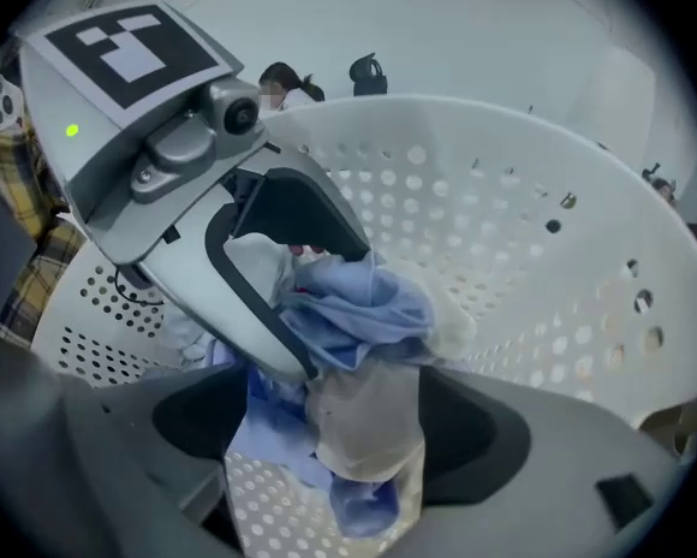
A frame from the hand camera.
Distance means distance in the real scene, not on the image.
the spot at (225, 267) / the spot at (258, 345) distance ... 40 millimeters
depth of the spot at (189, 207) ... 63 millimeters
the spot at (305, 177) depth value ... 108 millimeters
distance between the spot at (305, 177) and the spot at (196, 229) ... 74 millimeters
